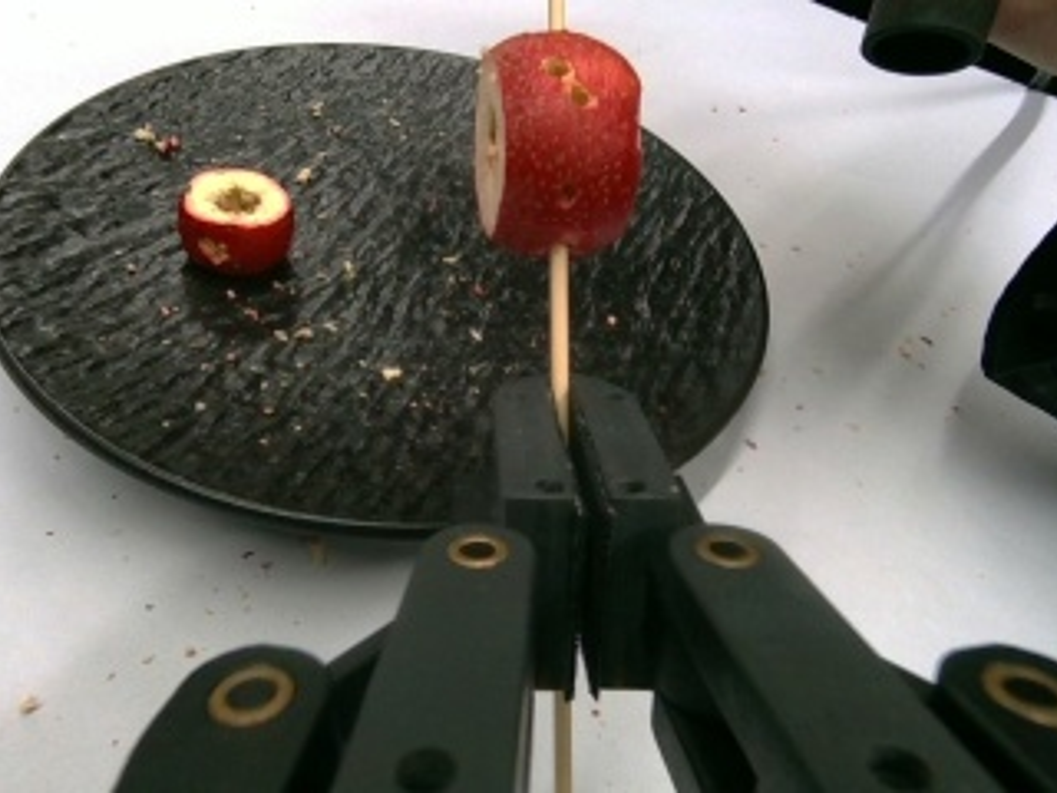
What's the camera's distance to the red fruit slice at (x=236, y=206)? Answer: In camera coordinates, the red fruit slice at (x=236, y=206) has a depth of 193 mm.
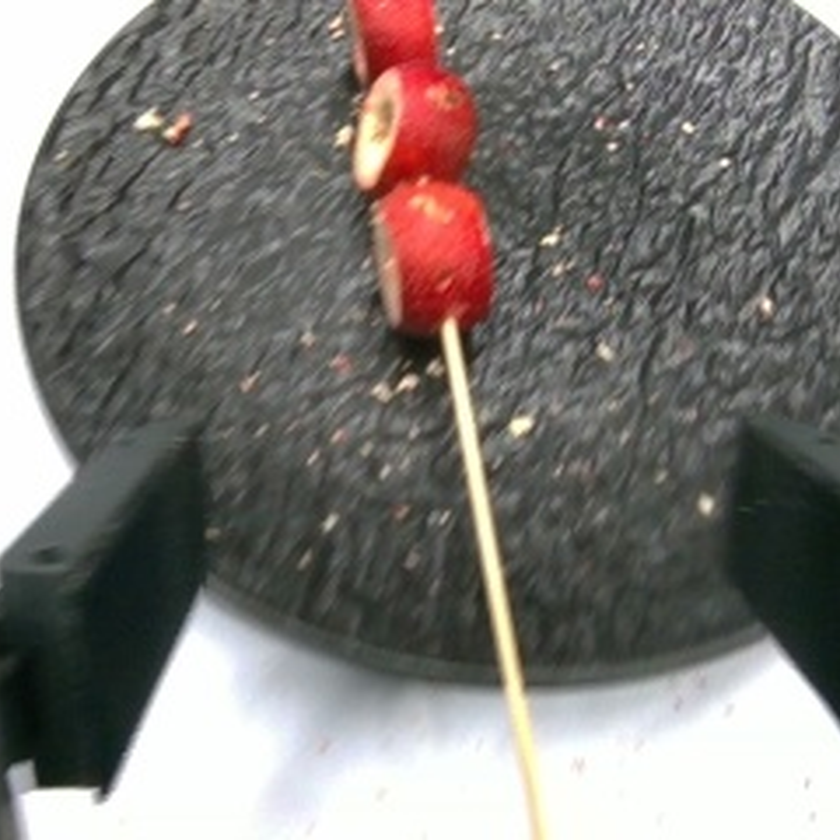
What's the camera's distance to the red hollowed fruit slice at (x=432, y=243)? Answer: In camera coordinates, the red hollowed fruit slice at (x=432, y=243) has a depth of 153 mm.
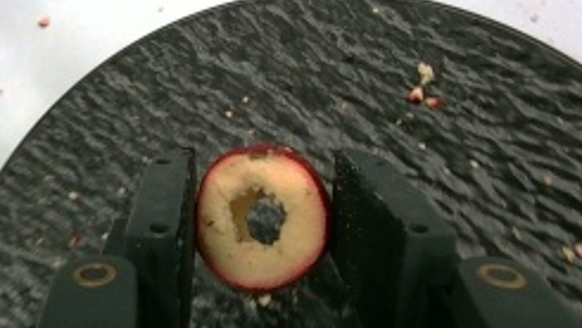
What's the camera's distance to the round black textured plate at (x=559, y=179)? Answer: In camera coordinates, the round black textured plate at (x=559, y=179) has a depth of 131 mm.
